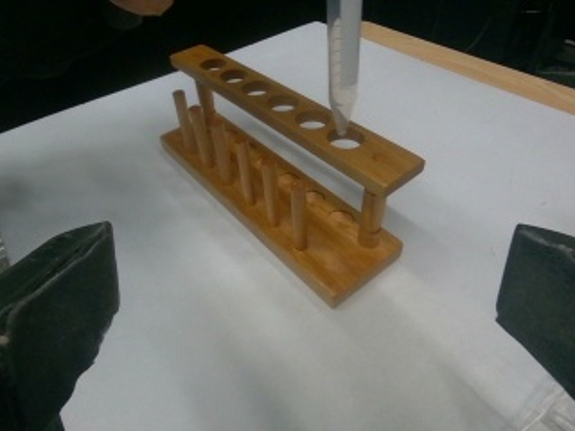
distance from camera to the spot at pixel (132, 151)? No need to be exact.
0.39 m.
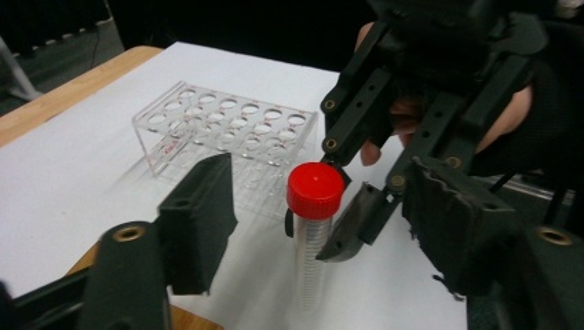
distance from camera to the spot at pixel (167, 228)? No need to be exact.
0.08 m.
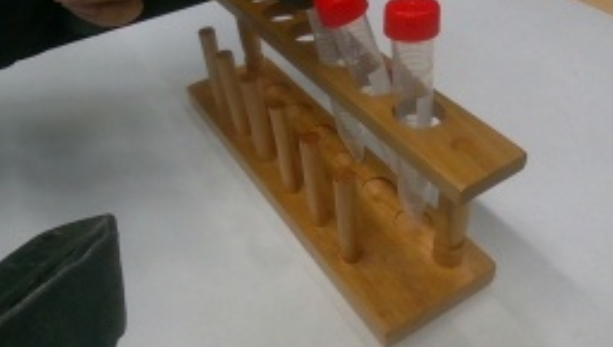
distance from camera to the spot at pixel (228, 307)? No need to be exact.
0.26 m.
